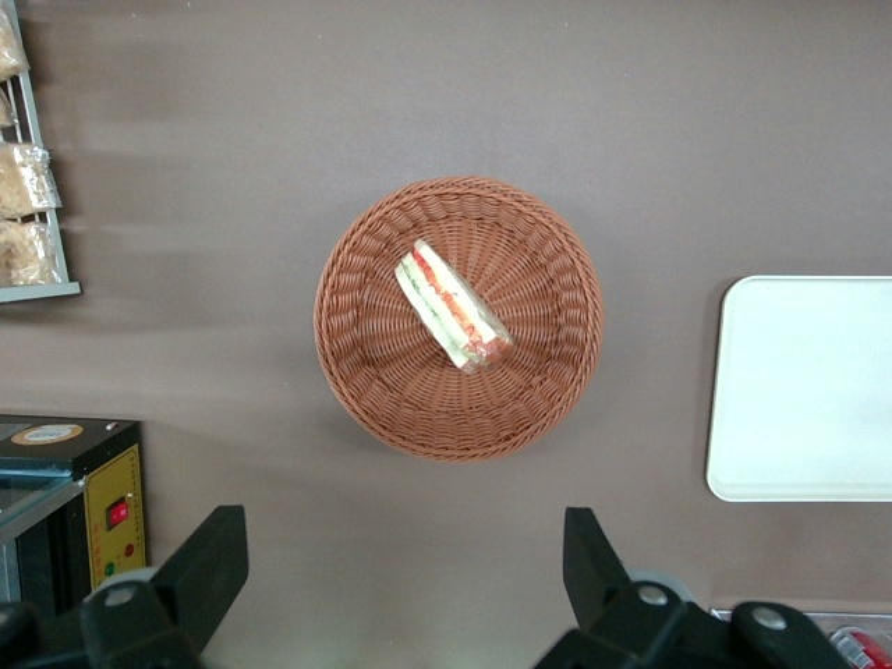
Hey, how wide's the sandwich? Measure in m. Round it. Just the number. 0.05
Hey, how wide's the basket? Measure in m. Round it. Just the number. 0.29
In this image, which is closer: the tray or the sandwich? sandwich
